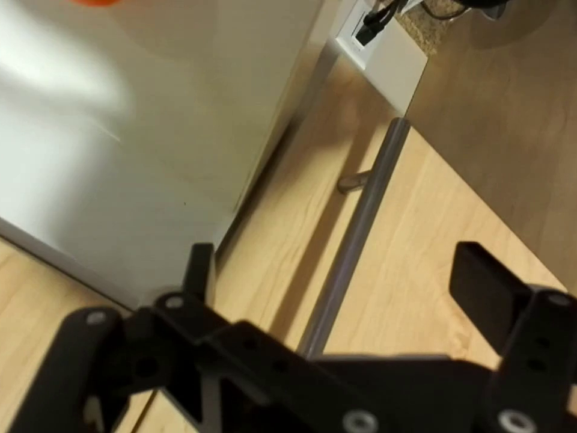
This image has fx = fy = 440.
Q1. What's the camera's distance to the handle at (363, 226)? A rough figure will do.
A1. 23 centimeters

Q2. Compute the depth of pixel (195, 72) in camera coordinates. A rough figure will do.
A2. 17 centimeters

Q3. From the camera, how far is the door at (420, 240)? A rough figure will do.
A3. 30 centimeters

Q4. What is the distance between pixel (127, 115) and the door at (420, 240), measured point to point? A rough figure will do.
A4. 20 centimeters

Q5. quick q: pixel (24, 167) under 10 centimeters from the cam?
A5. No

